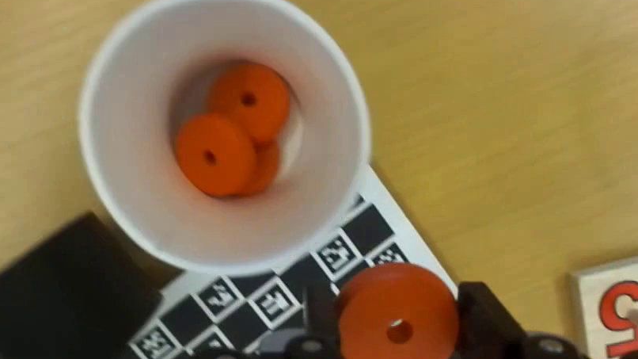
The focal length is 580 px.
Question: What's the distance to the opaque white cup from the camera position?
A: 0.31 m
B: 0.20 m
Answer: B

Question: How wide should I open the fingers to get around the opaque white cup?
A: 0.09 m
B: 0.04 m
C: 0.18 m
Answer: A

